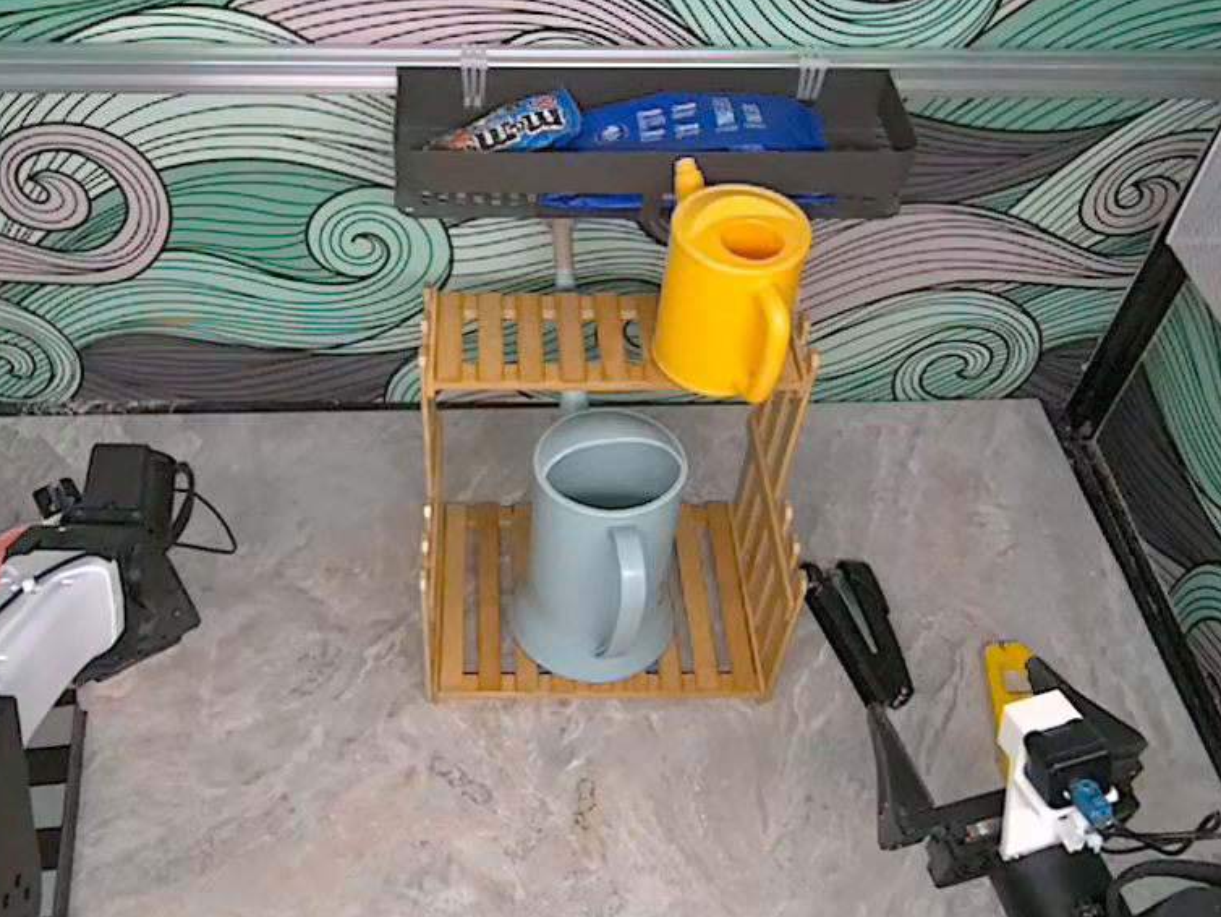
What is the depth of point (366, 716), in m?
1.002
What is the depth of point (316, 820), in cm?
94.4
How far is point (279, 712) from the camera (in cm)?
101.0
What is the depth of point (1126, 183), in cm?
107.7
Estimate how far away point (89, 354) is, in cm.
121.7
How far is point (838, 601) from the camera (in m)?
1.062
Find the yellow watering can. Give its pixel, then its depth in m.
(721, 328), 0.792 m
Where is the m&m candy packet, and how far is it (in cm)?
(549, 123), 93.1 cm
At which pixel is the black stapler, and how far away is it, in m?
(852, 609), 1.054 m
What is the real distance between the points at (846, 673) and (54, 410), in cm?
84.8
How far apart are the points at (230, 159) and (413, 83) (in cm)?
19.6
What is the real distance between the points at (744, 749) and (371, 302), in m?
0.554
